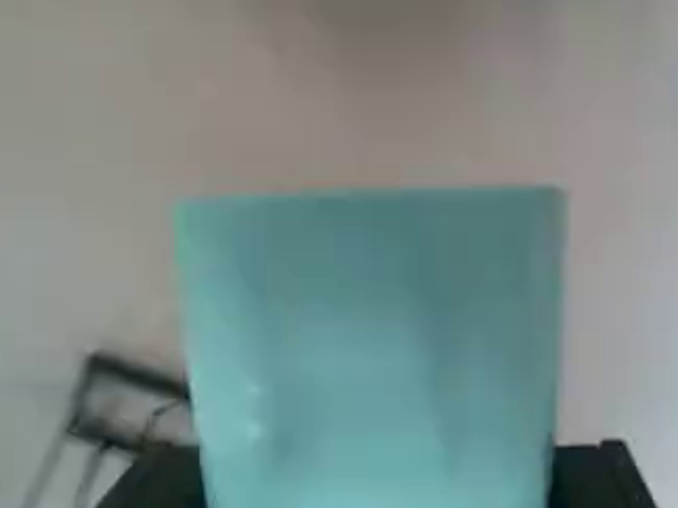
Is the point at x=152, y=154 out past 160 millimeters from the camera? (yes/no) Yes
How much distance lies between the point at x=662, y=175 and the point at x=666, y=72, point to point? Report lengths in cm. 5 centimeters
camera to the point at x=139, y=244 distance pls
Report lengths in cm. 42 centimeters
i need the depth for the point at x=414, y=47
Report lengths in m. 0.28 meters
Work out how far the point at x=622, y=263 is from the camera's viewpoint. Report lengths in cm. 35 centimeters
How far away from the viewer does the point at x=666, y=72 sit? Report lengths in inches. 10 inches
